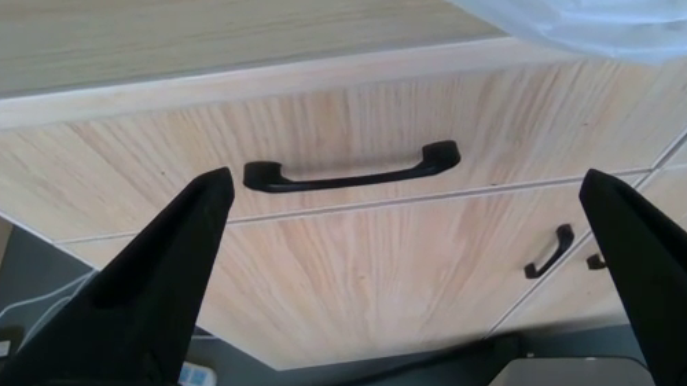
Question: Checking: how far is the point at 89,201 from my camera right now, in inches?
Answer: About 11.1 in

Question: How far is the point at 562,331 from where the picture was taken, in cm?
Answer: About 96.7 cm

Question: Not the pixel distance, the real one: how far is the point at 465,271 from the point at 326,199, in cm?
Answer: About 24.4 cm

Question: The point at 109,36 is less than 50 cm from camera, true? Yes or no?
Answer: Yes

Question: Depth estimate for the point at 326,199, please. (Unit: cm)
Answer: About 31.5 cm

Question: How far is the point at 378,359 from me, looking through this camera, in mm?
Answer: About 971 mm

